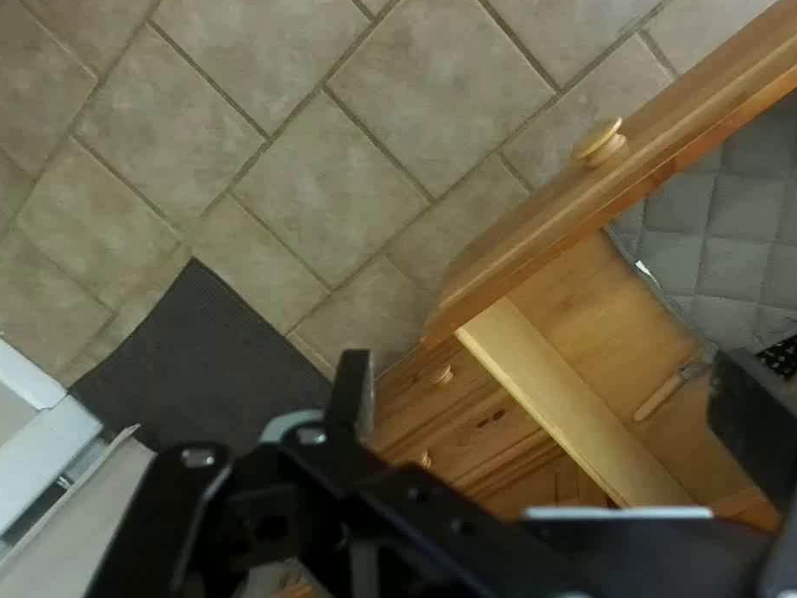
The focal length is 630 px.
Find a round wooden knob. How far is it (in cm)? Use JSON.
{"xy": [600, 144], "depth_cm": 45.5}
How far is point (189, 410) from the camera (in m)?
1.594
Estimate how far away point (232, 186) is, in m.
1.283
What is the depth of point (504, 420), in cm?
85.1
